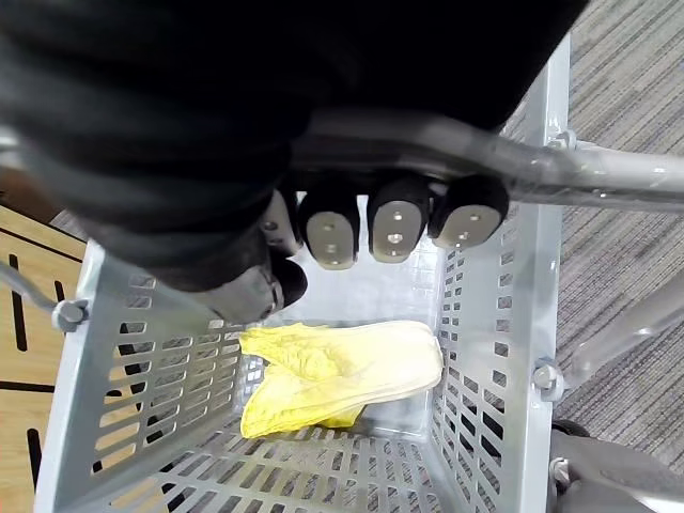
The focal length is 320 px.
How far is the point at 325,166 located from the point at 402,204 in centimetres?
2.2

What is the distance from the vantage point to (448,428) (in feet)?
0.92

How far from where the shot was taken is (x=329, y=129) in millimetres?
65

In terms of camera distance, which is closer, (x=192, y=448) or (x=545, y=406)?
(x=545, y=406)

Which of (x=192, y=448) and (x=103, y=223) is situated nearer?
(x=103, y=223)

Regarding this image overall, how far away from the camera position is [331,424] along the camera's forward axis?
33.1cm

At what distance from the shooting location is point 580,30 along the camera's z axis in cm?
74.3

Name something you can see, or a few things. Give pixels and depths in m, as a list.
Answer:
- grey basket (161, 375): 0.256 m

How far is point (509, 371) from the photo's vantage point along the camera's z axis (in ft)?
0.55

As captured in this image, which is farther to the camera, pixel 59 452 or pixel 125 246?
pixel 59 452

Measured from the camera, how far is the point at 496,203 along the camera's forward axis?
8.0 cm

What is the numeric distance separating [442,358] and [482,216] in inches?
10.37

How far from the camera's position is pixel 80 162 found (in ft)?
0.16

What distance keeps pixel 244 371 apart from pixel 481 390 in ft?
0.79

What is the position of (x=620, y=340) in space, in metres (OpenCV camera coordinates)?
(0.170, 0.042, 0.190)

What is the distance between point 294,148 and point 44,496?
9.50 inches

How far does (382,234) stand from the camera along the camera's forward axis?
0.308 ft

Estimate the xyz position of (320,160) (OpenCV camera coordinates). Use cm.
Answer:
(-0.3, -2.5, 7.4)
